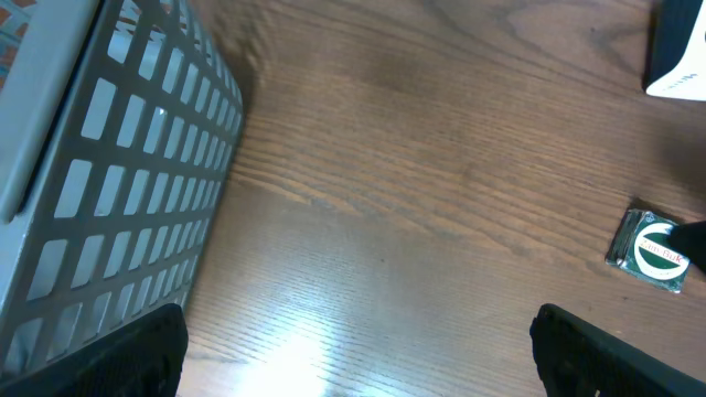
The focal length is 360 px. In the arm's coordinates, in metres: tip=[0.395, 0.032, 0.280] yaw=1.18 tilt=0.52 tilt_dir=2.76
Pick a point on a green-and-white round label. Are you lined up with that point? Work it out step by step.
Green-and-white round label: at (663, 264)
Spot straight below the gripper: (355, 248)
Offset right in the image ≈ 0.306 m
Offset up in the image ≈ -0.009 m
Image right, in the arm's axes = (cos(yaw), sin(yaw)) = (cos(1.18), sin(1.18)) = (0.381, 0.925)
Image up, in the arm's axes = (-sin(yaw), cos(yaw)) = (-0.925, 0.381)
Move = offset right × image right + offset up × image up = 0.306 × (0.381, 0.925) + (-0.009) × (-0.925, 0.381) = (0.125, 0.280) m
New position = tip + move = (0.395, 0.032) + (0.125, 0.280) = (0.520, 0.312) m
Distance to move = √(0.125² + 0.280²) = 0.307 m
Lined up (within 0.02 m)? 0.307 ≥ 0.02, so no
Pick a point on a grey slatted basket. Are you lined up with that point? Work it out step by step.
Grey slatted basket: at (121, 136)
Spot straight below the gripper: (355, 248)
Offset right in the image ≈ -0.122 m
Offset up in the image ≈ 0.071 m
Image right, in the arm's axes = (cos(yaw), sin(yaw)) = (cos(1.18), sin(1.18)) = (0.381, 0.925)
Image up, in the arm's axes = (-sin(yaw), cos(yaw)) = (-0.925, 0.381)
Move = offset right × image right + offset up × image up = -0.122 × (0.381, 0.925) + 0.071 × (-0.925, 0.381) = (-0.112, -0.086) m
New position = tip + move = (0.395, 0.032) + (-0.112, -0.086) = (0.283, -0.054) m
Distance to move = √((-0.112)² + (-0.086)²) = 0.141 m
Lined up (within 0.02 m)? 0.141 ≥ 0.02, so no
